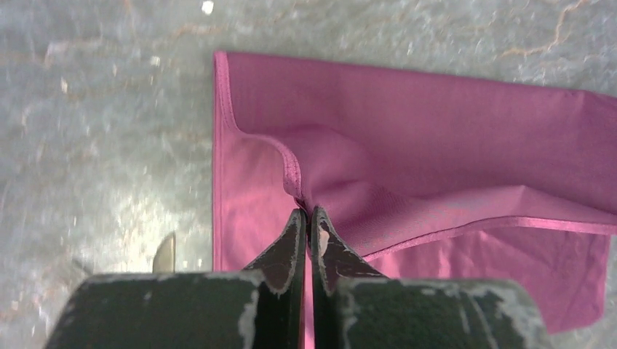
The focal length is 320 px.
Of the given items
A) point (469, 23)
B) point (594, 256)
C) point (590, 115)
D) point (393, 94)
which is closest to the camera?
point (393, 94)

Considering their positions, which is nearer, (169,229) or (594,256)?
(169,229)

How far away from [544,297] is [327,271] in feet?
1.379

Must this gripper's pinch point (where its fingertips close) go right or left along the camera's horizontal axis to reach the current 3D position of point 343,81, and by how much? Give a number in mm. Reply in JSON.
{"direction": "right", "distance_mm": 28}

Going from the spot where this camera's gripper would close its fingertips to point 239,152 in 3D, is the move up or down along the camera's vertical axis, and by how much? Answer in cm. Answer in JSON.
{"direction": "up", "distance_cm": 3.6}

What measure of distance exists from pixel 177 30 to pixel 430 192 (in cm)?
25.6

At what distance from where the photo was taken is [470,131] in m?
0.311

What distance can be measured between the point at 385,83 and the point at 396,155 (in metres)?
0.065

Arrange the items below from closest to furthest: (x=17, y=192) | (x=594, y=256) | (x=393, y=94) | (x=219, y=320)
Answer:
(x=219, y=320)
(x=17, y=192)
(x=393, y=94)
(x=594, y=256)

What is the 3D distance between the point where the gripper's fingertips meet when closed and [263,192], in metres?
0.108

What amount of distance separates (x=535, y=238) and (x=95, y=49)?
455 millimetres

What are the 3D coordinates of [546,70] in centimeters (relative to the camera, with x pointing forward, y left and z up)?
(34.0, -25.4, 11.4)

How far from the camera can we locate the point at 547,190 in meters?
0.350

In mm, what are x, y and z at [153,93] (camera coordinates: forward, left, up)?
(225, 115, 59)

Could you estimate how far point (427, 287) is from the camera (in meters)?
0.033

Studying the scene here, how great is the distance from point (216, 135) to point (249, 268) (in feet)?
0.575

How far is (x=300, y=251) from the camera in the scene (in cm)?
9.4

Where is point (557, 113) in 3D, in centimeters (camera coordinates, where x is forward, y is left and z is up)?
(34.4, -27.0, 6.9)

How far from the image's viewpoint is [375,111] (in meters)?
0.279

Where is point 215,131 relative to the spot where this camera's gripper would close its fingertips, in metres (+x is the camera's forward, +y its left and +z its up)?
(0.090, 0.073, 0.052)

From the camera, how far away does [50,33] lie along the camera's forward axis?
0.203 m

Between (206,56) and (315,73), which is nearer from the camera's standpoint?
(206,56)

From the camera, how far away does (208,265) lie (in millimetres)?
249

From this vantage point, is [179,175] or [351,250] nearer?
[351,250]

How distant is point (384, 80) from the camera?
0.279 metres

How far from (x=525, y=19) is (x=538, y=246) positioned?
9.83 inches

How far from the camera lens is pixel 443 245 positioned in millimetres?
318
